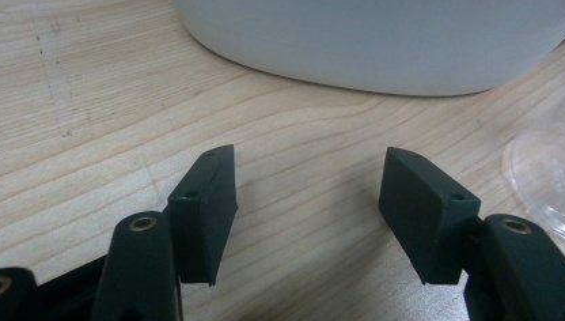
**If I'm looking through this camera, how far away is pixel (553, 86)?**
7.4 in.

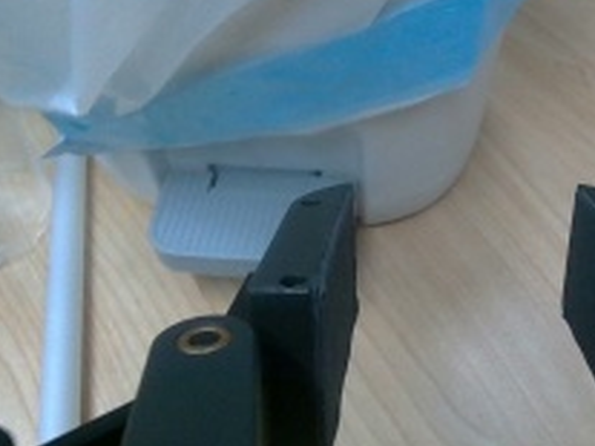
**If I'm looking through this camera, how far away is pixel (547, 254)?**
9.1 in.

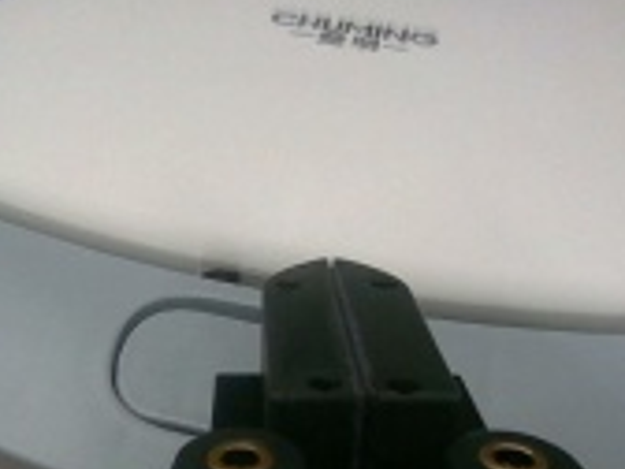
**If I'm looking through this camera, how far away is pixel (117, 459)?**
4.1 in.

